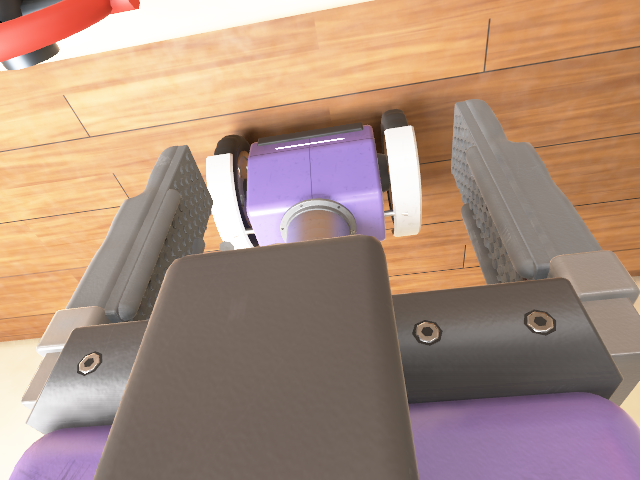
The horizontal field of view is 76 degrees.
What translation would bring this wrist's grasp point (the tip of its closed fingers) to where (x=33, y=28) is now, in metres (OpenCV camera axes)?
(-0.149, -0.078, 0.058)

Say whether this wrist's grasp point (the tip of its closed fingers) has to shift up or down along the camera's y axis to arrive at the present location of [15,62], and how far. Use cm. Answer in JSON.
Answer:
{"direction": "up", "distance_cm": 8.1}

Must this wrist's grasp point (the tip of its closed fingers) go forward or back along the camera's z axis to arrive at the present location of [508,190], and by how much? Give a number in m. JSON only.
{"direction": "back", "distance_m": 0.051}

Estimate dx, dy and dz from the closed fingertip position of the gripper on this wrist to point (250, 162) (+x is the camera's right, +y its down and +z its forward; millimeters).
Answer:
(-186, -175, 942)

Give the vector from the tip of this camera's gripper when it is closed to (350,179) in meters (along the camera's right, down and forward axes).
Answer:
(0.075, -0.119, 0.868)

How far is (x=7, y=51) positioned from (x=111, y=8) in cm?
6.5

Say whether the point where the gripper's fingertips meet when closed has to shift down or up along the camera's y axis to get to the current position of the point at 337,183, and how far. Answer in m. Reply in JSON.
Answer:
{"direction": "up", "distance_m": 0.109}

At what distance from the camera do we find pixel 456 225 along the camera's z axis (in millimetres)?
1565

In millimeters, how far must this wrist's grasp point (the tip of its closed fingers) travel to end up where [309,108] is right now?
1136

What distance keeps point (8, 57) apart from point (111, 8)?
0.066 m

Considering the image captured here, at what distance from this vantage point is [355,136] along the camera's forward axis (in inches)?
42.89

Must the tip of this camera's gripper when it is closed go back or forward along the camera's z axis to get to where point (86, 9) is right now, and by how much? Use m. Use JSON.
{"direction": "forward", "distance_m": 0.075}

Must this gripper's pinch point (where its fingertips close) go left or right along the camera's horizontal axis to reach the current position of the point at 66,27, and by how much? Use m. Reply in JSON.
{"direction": "left", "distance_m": 0.138}

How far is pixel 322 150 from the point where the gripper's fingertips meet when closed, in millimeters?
943

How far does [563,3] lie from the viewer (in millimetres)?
1035

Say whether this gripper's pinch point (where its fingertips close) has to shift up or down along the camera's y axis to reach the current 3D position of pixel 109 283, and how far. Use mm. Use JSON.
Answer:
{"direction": "down", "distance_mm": 42}

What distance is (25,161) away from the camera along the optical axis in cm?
136.2

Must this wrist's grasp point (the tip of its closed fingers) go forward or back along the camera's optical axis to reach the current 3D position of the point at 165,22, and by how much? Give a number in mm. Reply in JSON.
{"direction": "forward", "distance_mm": 226}

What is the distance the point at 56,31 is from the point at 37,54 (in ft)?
0.192

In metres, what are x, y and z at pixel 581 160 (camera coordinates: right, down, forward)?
(0.862, -0.262, 1.361)
